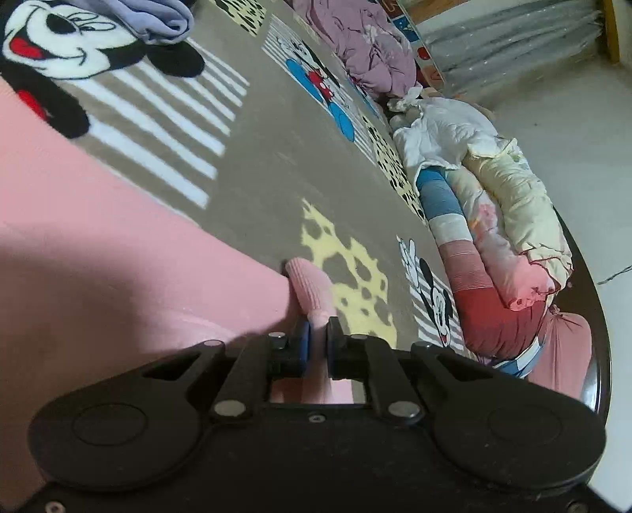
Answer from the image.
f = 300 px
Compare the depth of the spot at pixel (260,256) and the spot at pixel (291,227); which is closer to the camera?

The spot at pixel (260,256)

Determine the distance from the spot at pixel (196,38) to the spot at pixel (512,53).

71.7 in

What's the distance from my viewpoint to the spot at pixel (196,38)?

7.9 in

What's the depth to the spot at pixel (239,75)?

9.4 in

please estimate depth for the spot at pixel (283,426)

2.2 in

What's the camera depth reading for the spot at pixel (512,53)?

44.1 in

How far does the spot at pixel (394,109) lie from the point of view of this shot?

44.6 in

